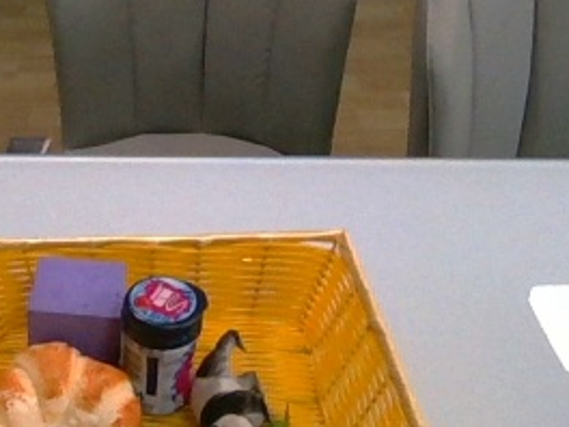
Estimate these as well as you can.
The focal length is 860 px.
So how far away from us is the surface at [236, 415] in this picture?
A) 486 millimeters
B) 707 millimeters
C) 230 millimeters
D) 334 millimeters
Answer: A
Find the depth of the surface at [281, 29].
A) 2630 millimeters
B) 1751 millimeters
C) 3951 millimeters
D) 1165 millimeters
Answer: D
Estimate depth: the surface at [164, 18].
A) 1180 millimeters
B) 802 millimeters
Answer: A
